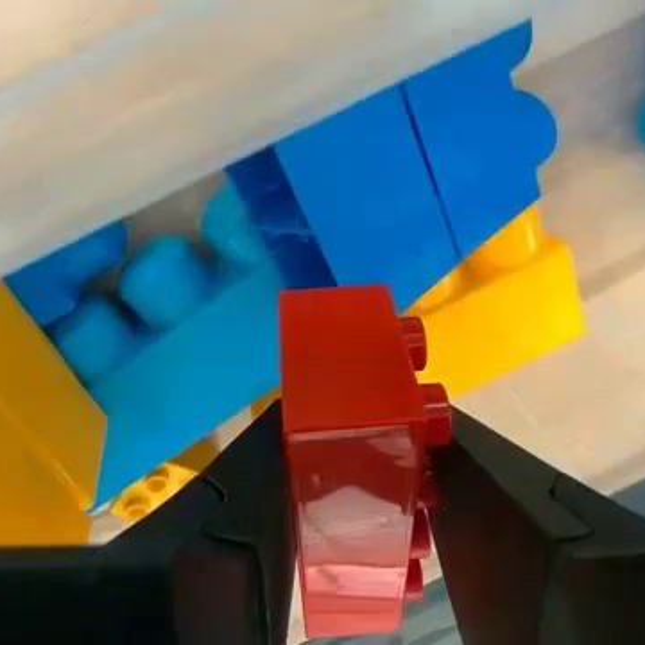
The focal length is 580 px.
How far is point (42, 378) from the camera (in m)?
0.151
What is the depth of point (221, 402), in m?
0.188
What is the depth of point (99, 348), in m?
0.178
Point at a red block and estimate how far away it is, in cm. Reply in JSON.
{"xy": [366, 418], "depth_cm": 7.9}
